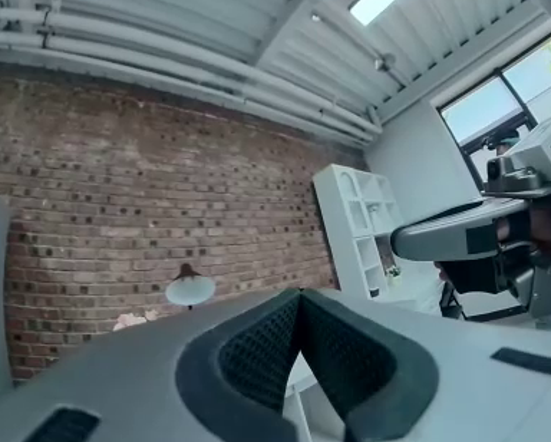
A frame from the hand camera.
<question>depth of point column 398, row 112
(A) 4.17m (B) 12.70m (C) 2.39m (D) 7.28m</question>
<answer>C</answer>
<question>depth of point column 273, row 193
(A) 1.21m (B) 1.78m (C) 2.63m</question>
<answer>B</answer>
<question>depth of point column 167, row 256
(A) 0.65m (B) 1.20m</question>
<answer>B</answer>
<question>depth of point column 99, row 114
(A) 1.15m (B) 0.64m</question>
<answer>A</answer>
